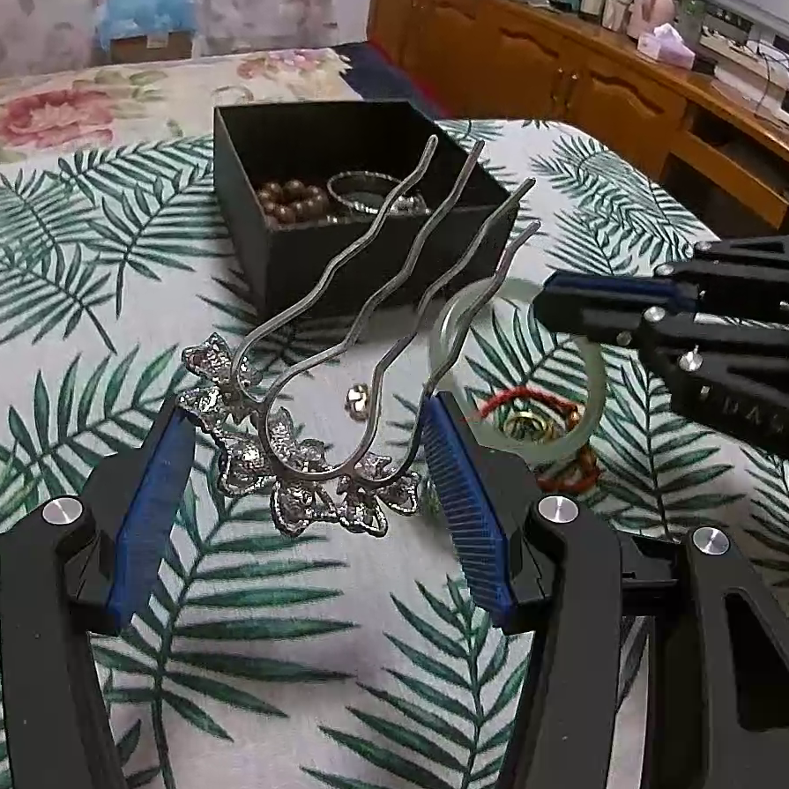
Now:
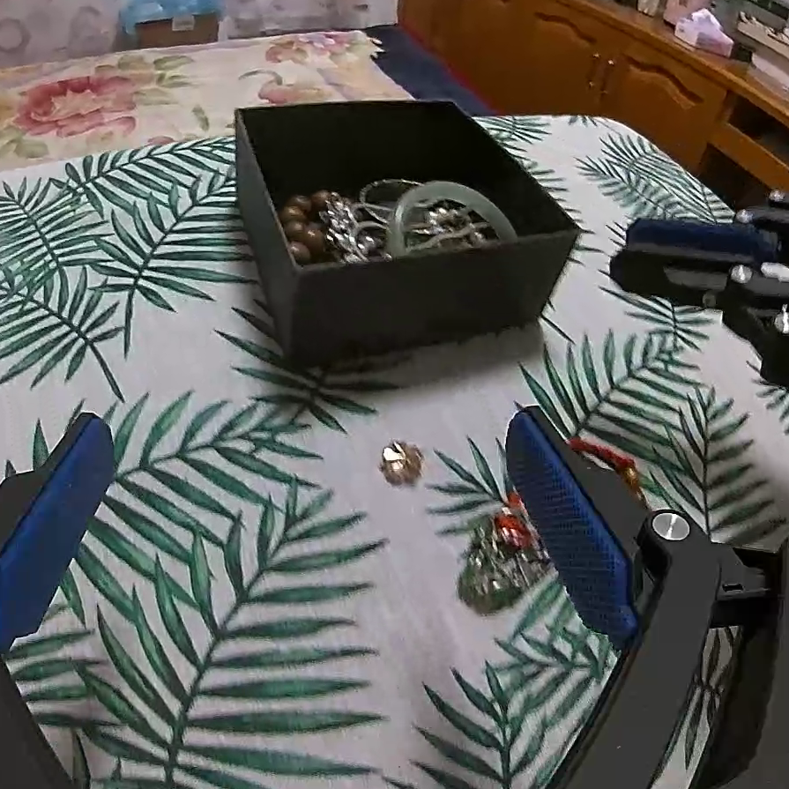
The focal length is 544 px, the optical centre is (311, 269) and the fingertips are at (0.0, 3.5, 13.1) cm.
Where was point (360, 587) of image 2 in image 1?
[329, 507]
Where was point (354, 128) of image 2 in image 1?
[325, 124]
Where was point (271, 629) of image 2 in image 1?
[251, 544]
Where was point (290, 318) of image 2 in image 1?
[263, 275]
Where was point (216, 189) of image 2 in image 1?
[196, 180]
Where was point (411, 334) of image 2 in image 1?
[372, 297]
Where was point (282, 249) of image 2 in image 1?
[256, 214]
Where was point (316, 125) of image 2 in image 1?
[290, 121]
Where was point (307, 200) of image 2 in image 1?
[280, 187]
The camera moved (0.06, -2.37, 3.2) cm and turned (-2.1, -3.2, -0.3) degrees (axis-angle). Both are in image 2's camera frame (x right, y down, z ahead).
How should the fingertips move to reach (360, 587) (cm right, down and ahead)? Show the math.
Same point in image 1: (329, 507)
Lens distortion: too large to triangulate
Depth ≈ 15.5 cm
Right of the camera ≈ 1.6 cm
Down from the camera ≈ 10.4 cm
From the fingertips = (right, down, depth) - fingertips = (1.6, 10.4, 15.5) - (0.0, 3.5, 13.1) = (1.6, 6.9, 2.4) cm
Between the fingers? no
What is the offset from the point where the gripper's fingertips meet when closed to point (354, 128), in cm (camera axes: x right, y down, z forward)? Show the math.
Same point in image 1: (325, 124)
Lens distortion: small
With the camera's turn undone = (325, 124) rotated by (2.1, 3.2, 0.3) degrees = (357, 102)
Parallax in y = 102 - 128 = -26 px
Pixels from centre = 102 - 269 = -167 px
Depth = (focal length * move down - pixels from centre * move ahead) / parallax = (544 * (-2.37) - (-167) * 3.2) / (-26) = (-1289.28 - (-534.4)) / (-26) = -754.88 / (-26) = 29.0 cm
Right of the camera ≈ 2.4 cm
Down from the camera ≈ -7.8 cm
From the fingertips = (right, down, depth) - fingertips = (2.4, -7.8, 29.0) - (0.0, 3.5, 13.1) = (2.4, -11.3, 15.9) cm
Between the fingers? no
